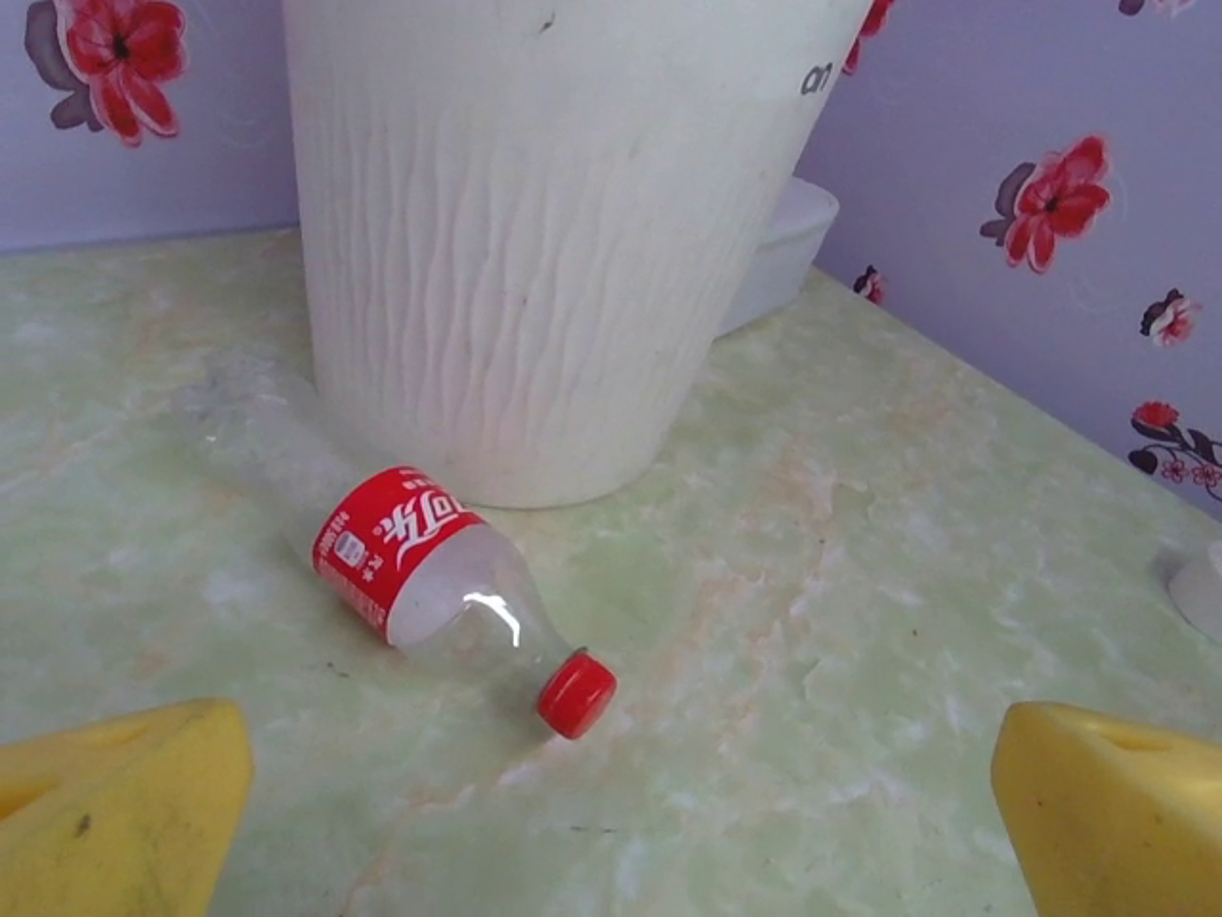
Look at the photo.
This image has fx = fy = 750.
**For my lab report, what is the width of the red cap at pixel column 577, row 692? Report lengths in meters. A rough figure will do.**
roughly 0.03 meters

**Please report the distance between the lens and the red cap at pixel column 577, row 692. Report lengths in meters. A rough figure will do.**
It's about 0.28 meters away.

